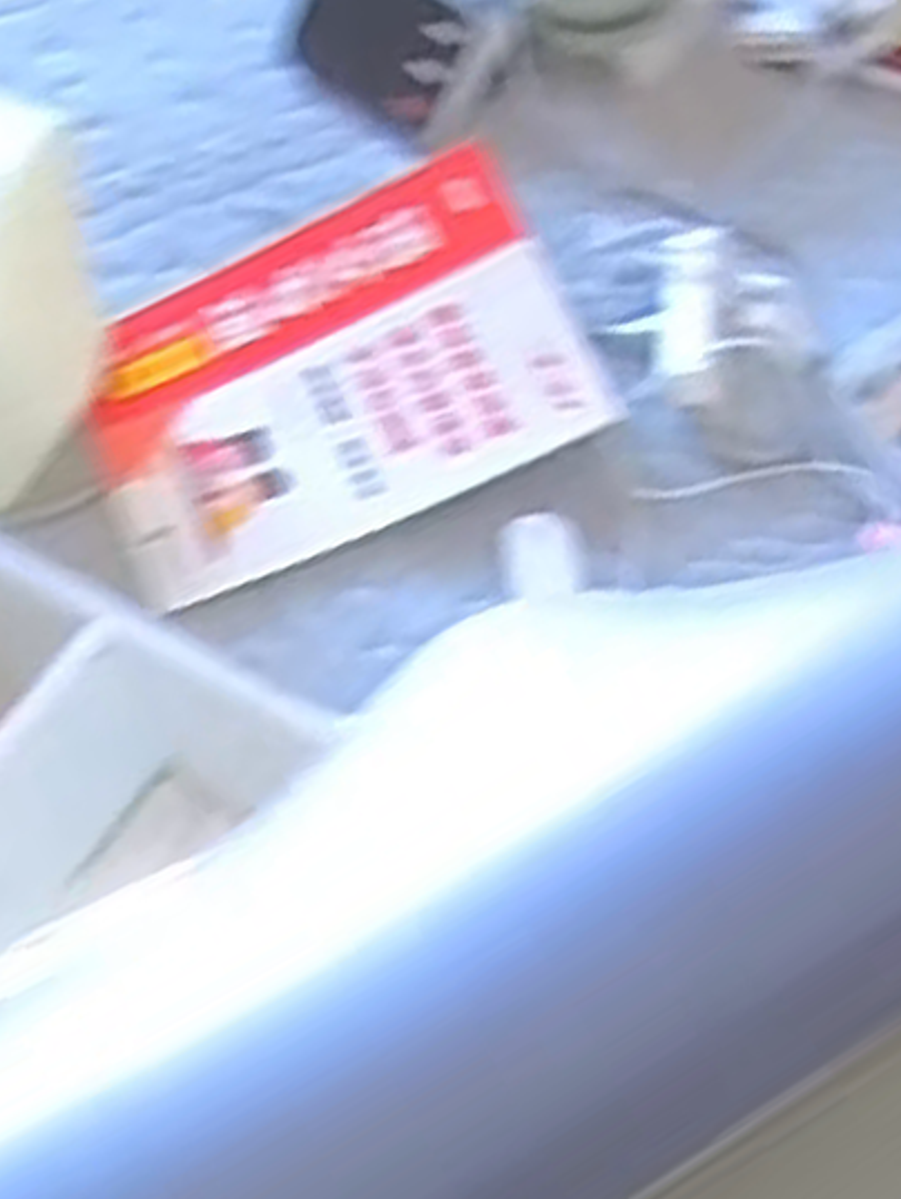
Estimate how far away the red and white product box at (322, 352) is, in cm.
104.6
